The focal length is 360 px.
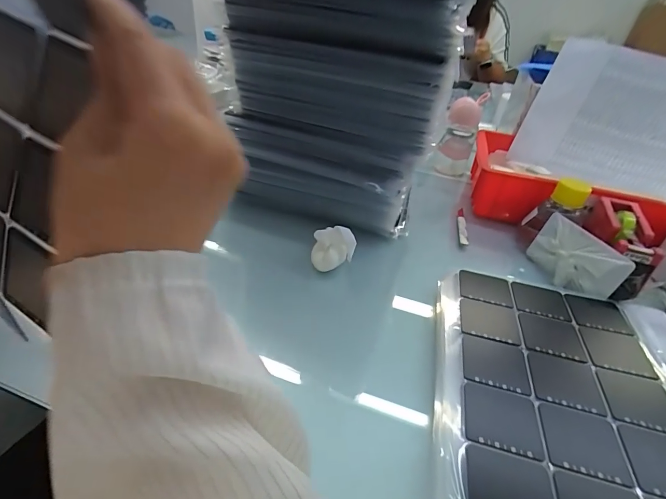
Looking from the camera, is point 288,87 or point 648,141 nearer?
point 288,87

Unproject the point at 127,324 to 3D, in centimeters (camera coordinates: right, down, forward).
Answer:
(-7.3, 2.6, 12.7)

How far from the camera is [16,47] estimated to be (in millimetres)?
193

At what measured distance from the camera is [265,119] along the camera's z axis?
48.0cm

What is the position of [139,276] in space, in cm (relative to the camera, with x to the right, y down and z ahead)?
(-7.2, 1.0, 13.4)

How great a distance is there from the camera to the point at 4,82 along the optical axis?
20.3 cm

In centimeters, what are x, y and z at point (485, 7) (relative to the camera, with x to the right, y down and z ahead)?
(55.1, -87.7, 130.0)

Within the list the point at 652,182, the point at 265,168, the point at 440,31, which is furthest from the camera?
the point at 652,182

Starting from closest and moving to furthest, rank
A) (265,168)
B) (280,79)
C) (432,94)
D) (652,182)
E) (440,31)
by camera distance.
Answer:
(440,31)
(432,94)
(280,79)
(265,168)
(652,182)

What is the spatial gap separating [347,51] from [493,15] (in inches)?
51.17

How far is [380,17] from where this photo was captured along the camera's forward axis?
35.2cm

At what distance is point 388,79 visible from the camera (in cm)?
40.4

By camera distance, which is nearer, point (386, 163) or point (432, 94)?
point (432, 94)

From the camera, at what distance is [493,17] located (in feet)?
4.403

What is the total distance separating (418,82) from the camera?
397 mm

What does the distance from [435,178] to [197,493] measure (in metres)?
0.658

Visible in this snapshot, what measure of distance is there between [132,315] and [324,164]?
368mm

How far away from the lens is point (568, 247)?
455 millimetres

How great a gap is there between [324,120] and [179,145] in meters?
0.339

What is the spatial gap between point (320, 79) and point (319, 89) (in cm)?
1.2

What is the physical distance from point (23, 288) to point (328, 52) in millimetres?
349

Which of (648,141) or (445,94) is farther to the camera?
(648,141)

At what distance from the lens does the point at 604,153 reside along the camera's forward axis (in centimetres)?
60.0
